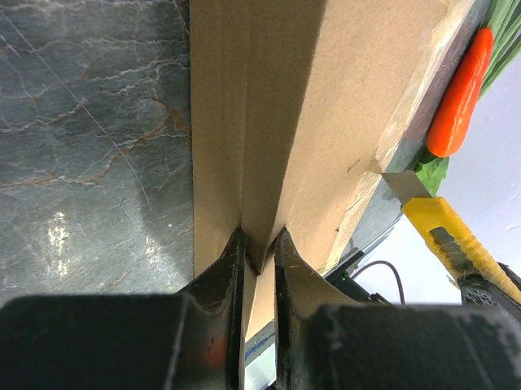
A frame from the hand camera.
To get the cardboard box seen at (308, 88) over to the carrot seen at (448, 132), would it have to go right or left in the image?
right
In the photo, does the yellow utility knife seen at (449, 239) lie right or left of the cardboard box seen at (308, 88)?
right
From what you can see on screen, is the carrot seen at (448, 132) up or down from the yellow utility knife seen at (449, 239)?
up
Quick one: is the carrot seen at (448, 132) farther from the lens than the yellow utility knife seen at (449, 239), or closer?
farther
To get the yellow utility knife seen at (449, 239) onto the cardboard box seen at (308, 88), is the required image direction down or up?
up
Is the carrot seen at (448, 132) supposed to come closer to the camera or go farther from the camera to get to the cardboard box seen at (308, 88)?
closer
